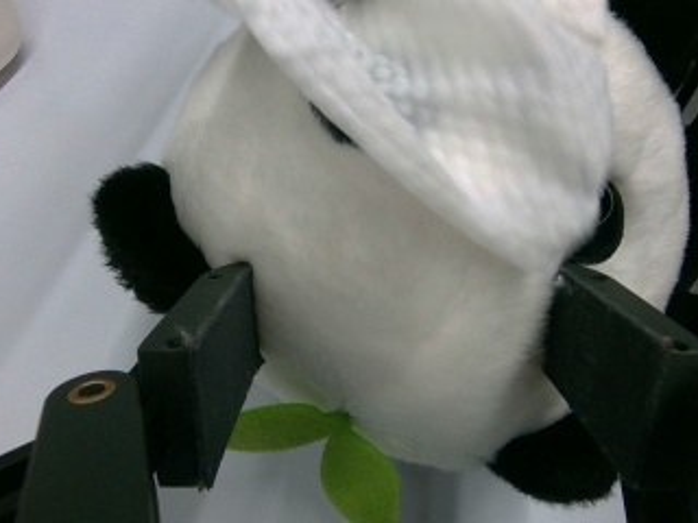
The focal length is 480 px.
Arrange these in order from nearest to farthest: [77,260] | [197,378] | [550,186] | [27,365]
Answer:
1. [197,378]
2. [550,186]
3. [27,365]
4. [77,260]

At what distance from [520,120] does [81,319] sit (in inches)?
6.38

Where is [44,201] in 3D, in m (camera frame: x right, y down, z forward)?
(-0.130, -0.026, 0.203)

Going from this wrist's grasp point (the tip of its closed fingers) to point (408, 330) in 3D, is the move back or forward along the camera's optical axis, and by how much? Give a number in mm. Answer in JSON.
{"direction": "back", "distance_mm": 18}

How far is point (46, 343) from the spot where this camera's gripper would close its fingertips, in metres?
0.132

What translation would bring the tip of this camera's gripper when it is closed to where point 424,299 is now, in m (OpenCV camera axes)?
(0.003, 0.000, -0.020)

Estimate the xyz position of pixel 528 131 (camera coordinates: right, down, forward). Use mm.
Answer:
(34, -24, 88)

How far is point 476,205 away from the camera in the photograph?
8.7cm

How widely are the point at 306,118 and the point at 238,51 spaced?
0.024 metres

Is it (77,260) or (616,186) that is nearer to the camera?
(616,186)

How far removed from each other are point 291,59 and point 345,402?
6.6 centimetres

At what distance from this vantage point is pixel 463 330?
0.094m

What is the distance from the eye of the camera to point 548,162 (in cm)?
8.9

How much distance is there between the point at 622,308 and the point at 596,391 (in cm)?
1.5

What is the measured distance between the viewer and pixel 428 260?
0.091 metres

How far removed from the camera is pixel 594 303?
75mm

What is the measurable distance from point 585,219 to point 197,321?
2.86 inches

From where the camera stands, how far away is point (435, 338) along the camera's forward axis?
9.5cm

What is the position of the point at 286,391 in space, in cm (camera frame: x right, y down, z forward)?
(-1.4, 2.9, 10.7)

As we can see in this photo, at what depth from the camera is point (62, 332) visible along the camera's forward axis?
0.170 meters

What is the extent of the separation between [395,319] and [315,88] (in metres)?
0.046

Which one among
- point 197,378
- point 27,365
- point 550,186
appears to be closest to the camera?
point 197,378

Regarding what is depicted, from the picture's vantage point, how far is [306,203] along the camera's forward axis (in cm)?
9.6

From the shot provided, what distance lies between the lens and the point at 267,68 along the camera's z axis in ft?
0.317

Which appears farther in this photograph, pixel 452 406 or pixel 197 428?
pixel 452 406

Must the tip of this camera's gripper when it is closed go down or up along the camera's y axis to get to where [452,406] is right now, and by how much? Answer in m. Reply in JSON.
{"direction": "down", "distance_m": 0.024}
